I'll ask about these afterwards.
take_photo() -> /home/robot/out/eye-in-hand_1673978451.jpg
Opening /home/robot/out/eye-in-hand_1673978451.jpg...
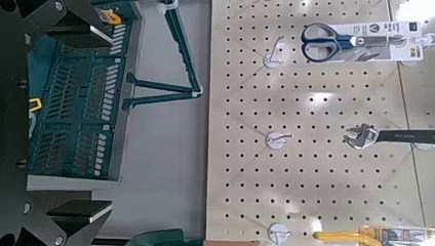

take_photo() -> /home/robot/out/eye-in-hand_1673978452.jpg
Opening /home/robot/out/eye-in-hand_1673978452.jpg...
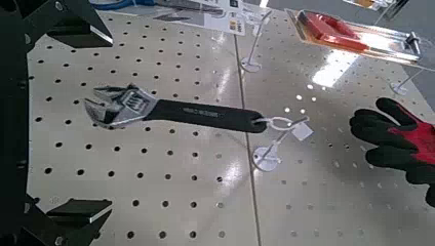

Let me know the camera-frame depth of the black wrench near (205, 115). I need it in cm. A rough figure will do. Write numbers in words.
nineteen centimetres
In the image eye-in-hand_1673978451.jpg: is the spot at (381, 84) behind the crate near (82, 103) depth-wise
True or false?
true
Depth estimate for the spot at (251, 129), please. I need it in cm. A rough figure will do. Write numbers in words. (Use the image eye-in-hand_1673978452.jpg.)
twenty centimetres
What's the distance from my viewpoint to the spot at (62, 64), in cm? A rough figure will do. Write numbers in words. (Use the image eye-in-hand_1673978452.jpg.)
twenty-nine centimetres
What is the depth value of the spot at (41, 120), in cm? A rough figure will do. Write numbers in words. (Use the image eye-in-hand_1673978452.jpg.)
twenty-four centimetres
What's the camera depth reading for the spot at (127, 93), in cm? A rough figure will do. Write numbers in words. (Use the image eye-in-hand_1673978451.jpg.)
thirty-five centimetres
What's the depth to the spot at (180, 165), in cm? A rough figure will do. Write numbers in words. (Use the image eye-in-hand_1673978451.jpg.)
forty-eight centimetres
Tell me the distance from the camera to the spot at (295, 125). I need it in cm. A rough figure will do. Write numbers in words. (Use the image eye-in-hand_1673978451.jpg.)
forty-five centimetres
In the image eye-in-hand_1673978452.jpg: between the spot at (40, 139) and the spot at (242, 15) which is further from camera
the spot at (242, 15)
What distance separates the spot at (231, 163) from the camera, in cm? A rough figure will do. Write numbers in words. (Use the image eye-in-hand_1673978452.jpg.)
twenty-seven centimetres
